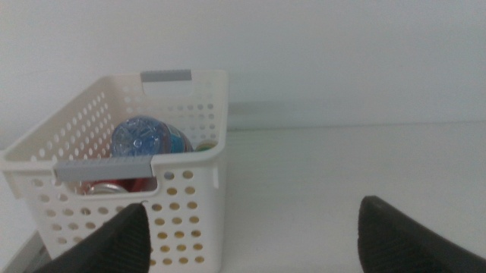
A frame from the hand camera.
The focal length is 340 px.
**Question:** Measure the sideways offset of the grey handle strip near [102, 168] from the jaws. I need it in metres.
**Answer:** 0.107 m left.

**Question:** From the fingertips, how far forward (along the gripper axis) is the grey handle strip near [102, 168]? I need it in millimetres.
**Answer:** 127 mm.

